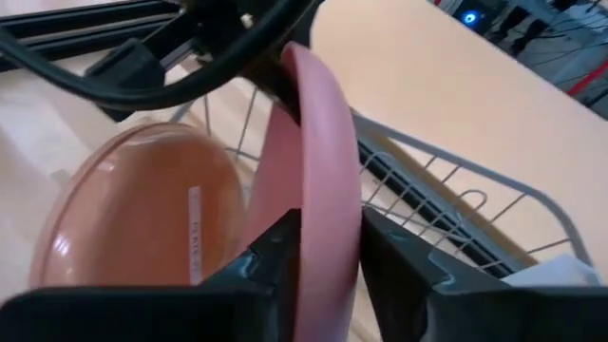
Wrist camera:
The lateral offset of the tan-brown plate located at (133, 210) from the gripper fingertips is 9.7 centimeters to the left.
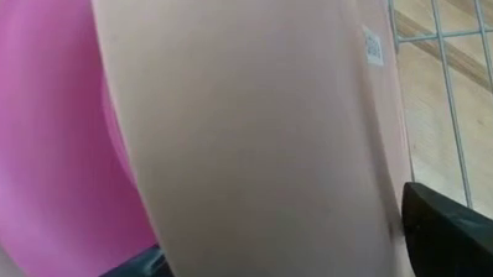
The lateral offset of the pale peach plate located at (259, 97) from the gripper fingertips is 1.6 centimeters to the left.
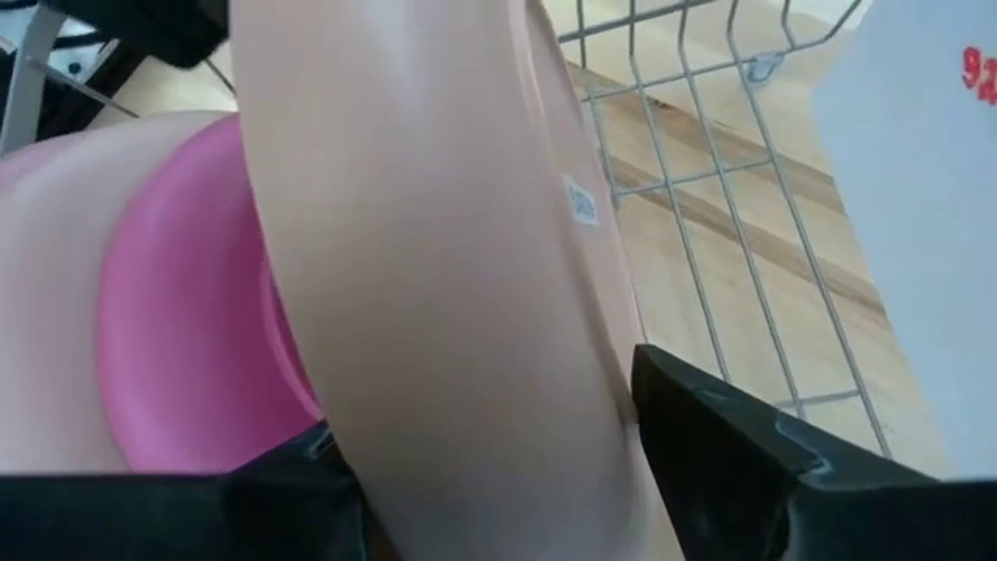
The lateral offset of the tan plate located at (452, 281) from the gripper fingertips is 1.6 centimeters to the left.
